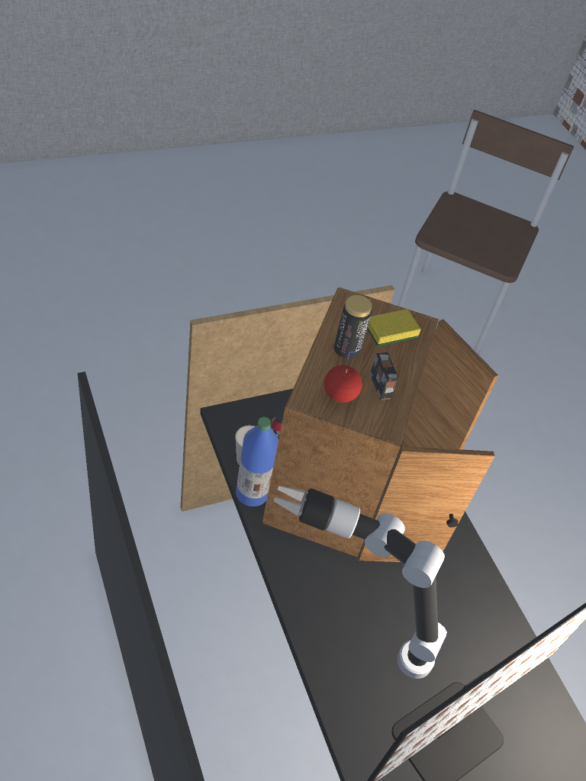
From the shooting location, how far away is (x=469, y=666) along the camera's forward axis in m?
1.998

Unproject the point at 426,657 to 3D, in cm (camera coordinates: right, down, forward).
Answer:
(29.9, 59.9, 187.4)

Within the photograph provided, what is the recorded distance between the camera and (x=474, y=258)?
335.8 centimetres

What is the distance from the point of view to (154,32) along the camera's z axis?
12.586 feet

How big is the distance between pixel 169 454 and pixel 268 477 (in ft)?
3.499

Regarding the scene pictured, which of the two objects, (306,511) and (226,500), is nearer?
(306,511)

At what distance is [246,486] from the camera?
7.035ft

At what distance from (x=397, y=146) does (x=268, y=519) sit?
306.7cm

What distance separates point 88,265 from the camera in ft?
12.151

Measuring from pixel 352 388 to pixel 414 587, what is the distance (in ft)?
1.433

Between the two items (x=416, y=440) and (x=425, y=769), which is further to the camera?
(x=416, y=440)

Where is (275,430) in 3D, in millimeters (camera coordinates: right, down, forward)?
(-50, 111, 2303)

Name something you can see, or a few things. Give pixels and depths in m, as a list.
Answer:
- bottle (256, 464): 2.056 m
- box (384, 376): 1.815 m

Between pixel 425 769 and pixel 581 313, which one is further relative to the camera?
pixel 581 313

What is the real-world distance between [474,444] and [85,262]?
1868mm

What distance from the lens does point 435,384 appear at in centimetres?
215.7

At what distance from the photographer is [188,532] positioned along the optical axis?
291.4cm

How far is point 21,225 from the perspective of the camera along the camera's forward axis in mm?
3812
